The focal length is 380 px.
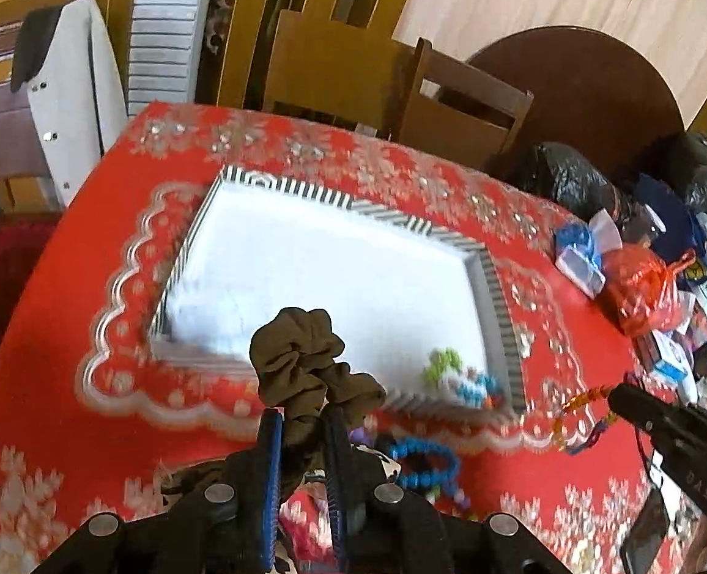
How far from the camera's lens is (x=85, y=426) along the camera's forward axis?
0.662ft

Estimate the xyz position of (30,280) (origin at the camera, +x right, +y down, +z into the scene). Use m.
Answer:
(-0.291, -0.017, 0.251)

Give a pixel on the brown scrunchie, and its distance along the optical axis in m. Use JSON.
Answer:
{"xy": [305, 356], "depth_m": 0.134}

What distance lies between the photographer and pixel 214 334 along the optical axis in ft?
0.826

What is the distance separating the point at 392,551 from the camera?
0.197 ft

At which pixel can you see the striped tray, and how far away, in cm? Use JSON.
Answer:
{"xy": [495, 301], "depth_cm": 41.0}

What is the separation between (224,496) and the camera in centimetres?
6.7

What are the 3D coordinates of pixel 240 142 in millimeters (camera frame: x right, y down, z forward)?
(-151, -206, 486)

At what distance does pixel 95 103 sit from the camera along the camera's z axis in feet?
1.889

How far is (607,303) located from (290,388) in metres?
0.686

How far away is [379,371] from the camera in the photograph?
0.320m

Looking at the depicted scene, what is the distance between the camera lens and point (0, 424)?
17.0 cm

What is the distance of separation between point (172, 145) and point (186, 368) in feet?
1.080

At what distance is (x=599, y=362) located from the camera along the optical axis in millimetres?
481

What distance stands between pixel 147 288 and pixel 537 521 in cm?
42.6

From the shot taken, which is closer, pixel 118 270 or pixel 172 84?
pixel 118 270

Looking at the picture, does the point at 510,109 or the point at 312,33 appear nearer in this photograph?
the point at 312,33

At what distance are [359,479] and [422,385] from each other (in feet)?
0.848

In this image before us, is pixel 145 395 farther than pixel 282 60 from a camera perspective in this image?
No
